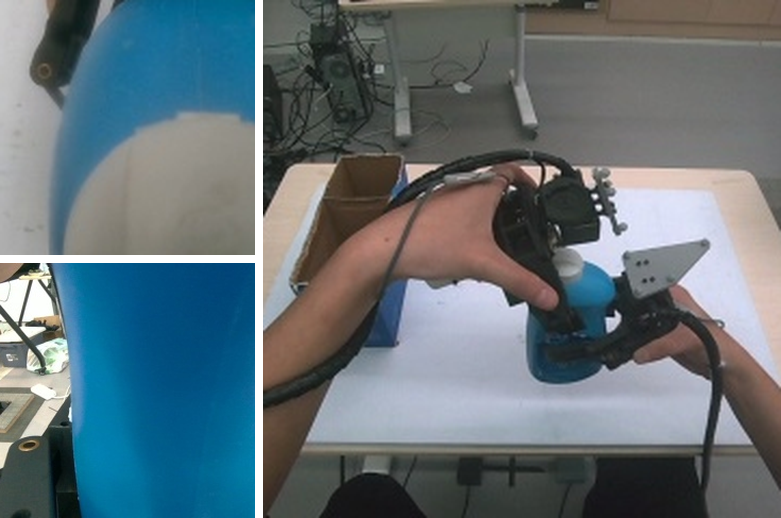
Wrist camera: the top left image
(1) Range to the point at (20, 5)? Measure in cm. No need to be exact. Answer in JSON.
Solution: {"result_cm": 39}
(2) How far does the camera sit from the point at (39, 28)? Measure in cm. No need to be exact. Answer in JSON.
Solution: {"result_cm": 38}
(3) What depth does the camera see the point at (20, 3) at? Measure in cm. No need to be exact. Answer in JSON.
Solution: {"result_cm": 39}
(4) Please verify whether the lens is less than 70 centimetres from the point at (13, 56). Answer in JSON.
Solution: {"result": true}
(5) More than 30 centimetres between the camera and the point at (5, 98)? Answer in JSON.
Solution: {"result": true}
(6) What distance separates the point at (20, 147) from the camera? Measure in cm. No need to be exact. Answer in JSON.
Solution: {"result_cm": 37}
